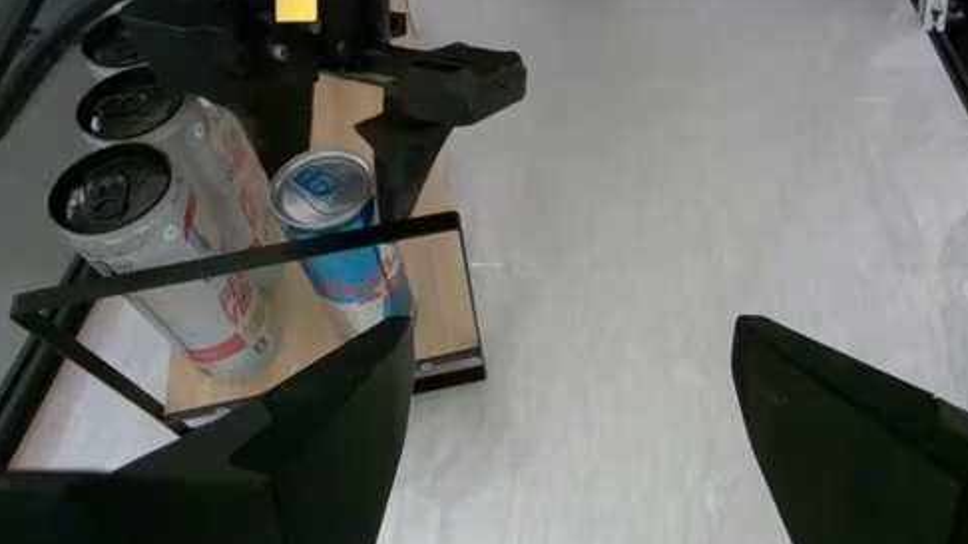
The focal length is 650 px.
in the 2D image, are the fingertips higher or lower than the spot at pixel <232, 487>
higher
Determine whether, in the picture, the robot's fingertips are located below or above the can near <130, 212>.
below
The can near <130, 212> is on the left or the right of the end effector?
left
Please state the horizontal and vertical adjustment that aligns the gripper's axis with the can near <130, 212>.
left 0.180 m, down 0.035 m
